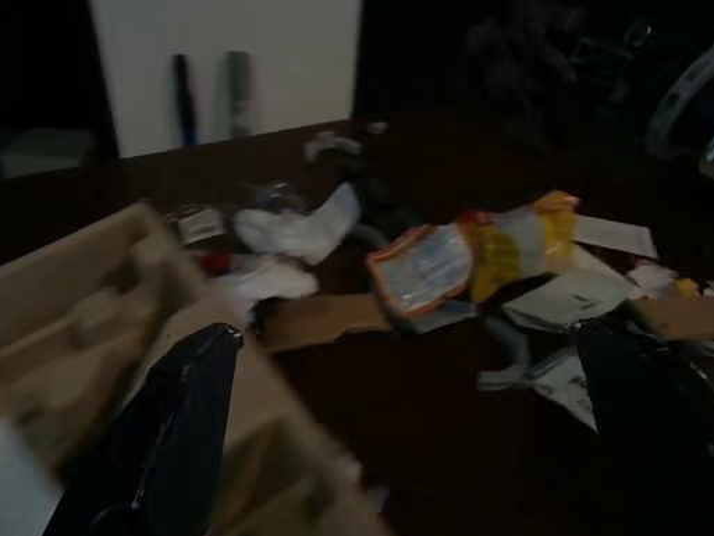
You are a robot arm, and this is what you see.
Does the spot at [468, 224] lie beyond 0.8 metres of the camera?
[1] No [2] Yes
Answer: [1]
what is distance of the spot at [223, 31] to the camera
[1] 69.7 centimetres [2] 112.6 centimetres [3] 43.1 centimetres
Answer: [1]
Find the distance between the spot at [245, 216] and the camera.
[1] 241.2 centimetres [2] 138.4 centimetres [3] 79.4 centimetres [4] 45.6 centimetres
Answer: [4]
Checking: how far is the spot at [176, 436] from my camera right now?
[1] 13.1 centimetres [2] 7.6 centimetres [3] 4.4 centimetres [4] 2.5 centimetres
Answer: [2]
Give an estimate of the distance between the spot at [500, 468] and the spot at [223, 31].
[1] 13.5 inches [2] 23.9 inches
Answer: [2]
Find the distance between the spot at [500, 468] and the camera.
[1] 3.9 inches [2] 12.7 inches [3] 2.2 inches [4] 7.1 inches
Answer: [2]
